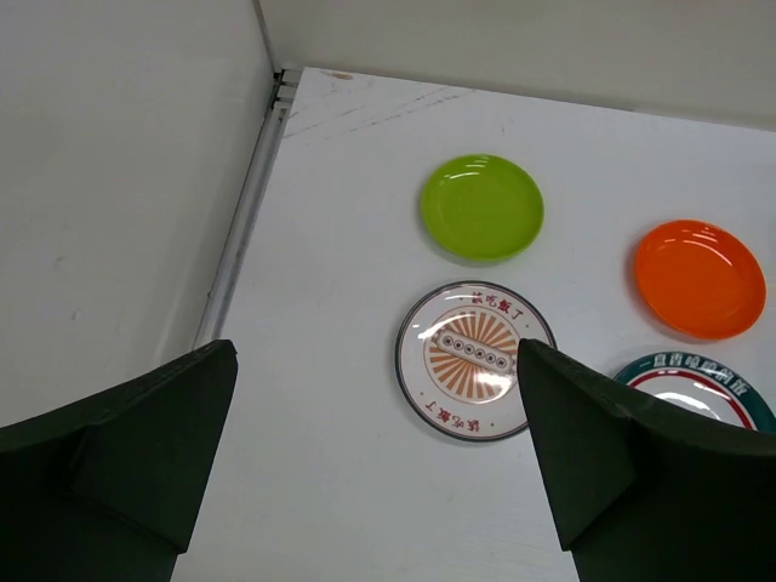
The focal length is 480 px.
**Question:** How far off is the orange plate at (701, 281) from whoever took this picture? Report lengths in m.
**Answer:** around 0.561 metres

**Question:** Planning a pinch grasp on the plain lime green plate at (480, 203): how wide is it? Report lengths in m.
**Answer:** around 0.151 metres

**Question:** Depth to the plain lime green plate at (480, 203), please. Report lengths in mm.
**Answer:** around 598 millimetres

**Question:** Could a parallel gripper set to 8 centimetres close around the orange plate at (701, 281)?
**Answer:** no

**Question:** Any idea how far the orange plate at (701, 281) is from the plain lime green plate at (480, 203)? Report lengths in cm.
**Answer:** around 27.9 centimetres

